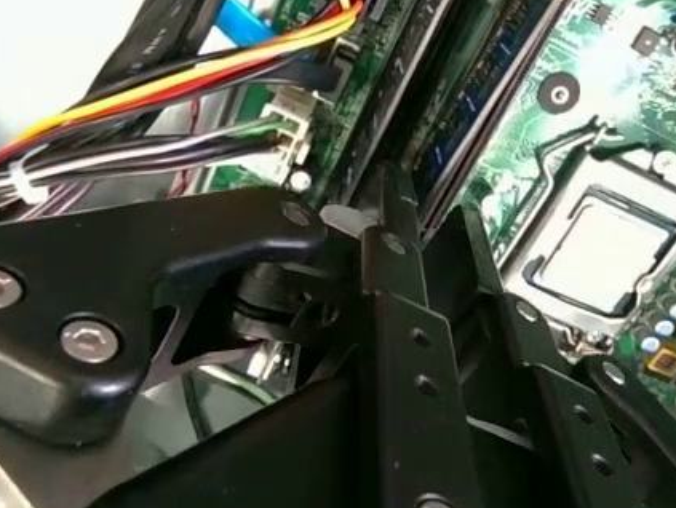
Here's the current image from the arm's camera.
[request] Is the spot at (341, 278) nearer the camera than the spot at (0, 318) is?
[reply] No
[request] the camera and the spot at (425, 468) less than 2.9 centimeters apart?
[reply] No
[request] Estimate the camera's range to the spot at (523, 77). Reply in plain English.
[reply] The depth is 16.5 centimeters.
[request] does the spot at (109, 149) exceed 30 centimeters in distance from the camera
[reply] No
[request] How far off is the spot at (672, 452) from whoever took this picture? Reply in plain English.
[reply] It's roughly 10.3 centimeters from the lens.
[request] Give the 3D distance separating the spot at (646, 342) and the spot at (109, 149). Reply in plain English.
[reply] Just about 17.5 centimeters.
[request] Need depth of the spot at (646, 342) from the camera. Reply in plain English.
[reply] Somewhere near 20.6 centimeters.
[request] The spot at (425, 468) from the spot at (341, 278), distance? Reply in plain English.
[reply] My estimate is 4.9 centimeters.
